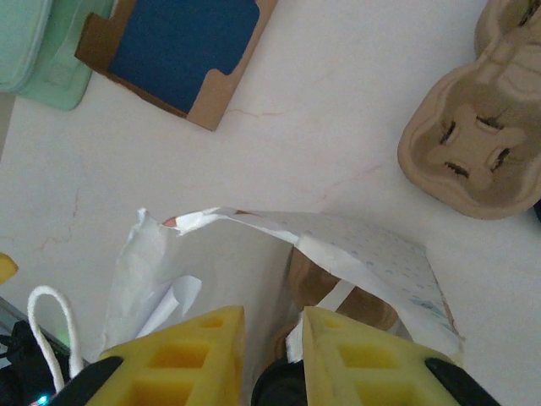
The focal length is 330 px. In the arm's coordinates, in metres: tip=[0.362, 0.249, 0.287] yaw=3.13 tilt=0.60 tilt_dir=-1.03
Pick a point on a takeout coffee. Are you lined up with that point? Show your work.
Takeout coffee: at (283, 391)
Going straight down, the gripper lands at: (360, 244)
Offset right in the picture: about -0.051 m
Offset up in the picture: about -0.111 m
Picture right, in the arm's axes = (cos(yaw), sin(yaw)) = (cos(3.13), sin(3.13)) = (-1.000, 0.012)
Picture up, in the arm's axes = (-sin(yaw), cos(yaw)) = (-0.012, -1.000)
Move = offset right * picture right + offset up * picture up = -0.051 * (-1.000, 0.012) + (-0.111) * (-0.012, -1.000) = (0.052, 0.110) m
Target = tip + move = (0.362, 0.249) + (0.052, 0.110) = (0.414, 0.359) m
Distance to move = sqrt(0.052^2 + 0.110^2) = 0.122 m
Lined up (within 0.02 m)? 0.122 >= 0.02, so no
